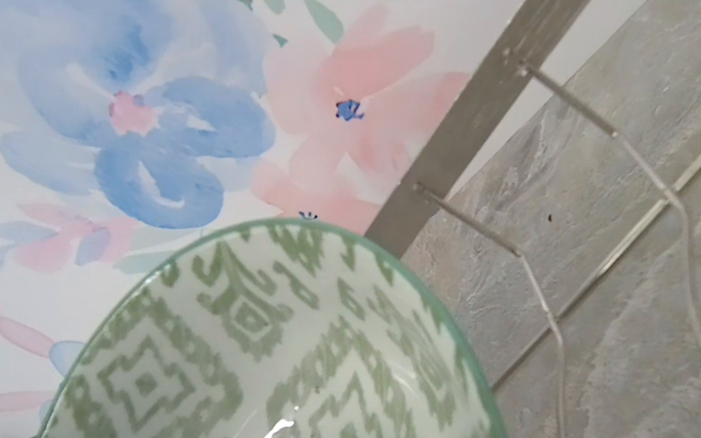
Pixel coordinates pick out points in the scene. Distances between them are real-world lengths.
how far between point (156, 255) and point (88, 106)
Round it. Tell me briefly. As the crow flies, point (156, 255) to point (88, 106) is 4 inches.
I'm trying to figure out if point (88, 106) or point (563, 240) is closer to the camera. Which? Answer in a sentence. In the comparison between point (88, 106) and point (563, 240), the closer to the camera is point (563, 240).
What's the distance from my viewpoint to point (33, 371)? Round it. Answer in a sentence. From where the picture was taken, point (33, 371) is about 18 inches away.
